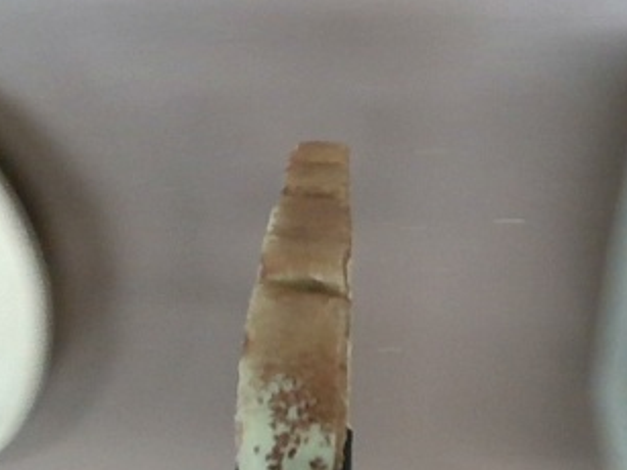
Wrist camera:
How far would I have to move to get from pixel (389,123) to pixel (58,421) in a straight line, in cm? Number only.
32.9

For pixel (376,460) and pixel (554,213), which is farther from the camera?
pixel (376,460)

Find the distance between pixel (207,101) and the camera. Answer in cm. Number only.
48.0

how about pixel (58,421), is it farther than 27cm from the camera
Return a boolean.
true

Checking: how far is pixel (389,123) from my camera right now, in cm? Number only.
45.4

